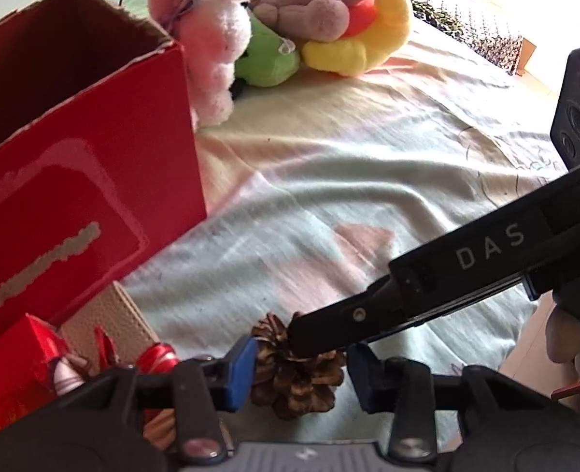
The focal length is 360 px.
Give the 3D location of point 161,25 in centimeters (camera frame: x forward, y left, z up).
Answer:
(23.2, 10.1, 16.3)

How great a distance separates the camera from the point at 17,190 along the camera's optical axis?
4.41 inches

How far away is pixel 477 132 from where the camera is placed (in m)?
0.316

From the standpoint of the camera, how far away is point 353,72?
1.051ft

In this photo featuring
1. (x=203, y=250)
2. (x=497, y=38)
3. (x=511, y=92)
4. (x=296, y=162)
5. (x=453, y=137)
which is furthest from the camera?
(x=497, y=38)

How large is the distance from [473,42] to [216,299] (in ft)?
3.052

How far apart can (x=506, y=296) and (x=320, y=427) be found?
0.521ft

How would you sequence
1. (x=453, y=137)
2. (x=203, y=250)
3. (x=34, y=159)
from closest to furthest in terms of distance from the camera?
(x=34, y=159)
(x=203, y=250)
(x=453, y=137)

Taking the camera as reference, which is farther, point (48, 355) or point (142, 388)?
point (48, 355)

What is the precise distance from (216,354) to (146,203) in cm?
9.1

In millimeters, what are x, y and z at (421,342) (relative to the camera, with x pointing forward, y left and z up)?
(200, -79, -64)

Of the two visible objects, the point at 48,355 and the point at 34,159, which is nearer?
the point at 34,159

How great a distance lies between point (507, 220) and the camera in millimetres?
78

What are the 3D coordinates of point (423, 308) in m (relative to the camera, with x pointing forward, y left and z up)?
(0.088, -0.035, -0.019)

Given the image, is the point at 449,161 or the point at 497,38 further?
the point at 497,38

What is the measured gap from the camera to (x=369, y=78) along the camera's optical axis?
0.343m

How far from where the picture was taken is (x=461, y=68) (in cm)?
38.6

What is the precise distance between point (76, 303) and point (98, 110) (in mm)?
120

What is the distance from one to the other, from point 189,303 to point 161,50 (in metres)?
0.139

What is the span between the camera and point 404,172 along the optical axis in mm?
271

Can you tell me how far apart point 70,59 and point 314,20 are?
0.700 ft

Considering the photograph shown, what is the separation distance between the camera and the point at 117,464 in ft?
0.162

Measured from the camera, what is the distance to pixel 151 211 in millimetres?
190
